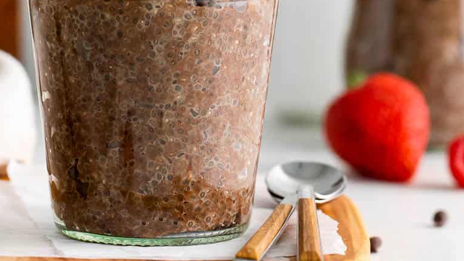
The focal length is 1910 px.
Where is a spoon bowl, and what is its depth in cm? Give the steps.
Pixel: (308, 176)
Edge pixels: (265, 179), (347, 182)
Apparent size = √((347 - 265)² + (182 - 179)²) = 82 px
Physical size ≈ 2.8 cm
Distance from the camera = focal length · physical size / apparent size = 1910 · 2.8 / 82 = 65.2 cm
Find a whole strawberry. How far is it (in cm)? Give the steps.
Pixel: (380, 127)
Edge pixels: (356, 86), (409, 179)
Apparent size = √((409 - 356)² + (179 - 86)²) = 107 px
Physical size ≈ 4.0 cm
Distance from the camera = focal length · physical size / apparent size = 1910 · 4.0 / 107 = 71.4 cm
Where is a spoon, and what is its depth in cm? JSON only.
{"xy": [290, 197], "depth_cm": 63.0}
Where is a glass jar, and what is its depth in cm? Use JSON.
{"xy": [153, 95], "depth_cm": 57.0}
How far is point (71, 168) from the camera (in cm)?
58.6
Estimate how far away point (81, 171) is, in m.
0.583
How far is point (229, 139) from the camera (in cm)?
58.0
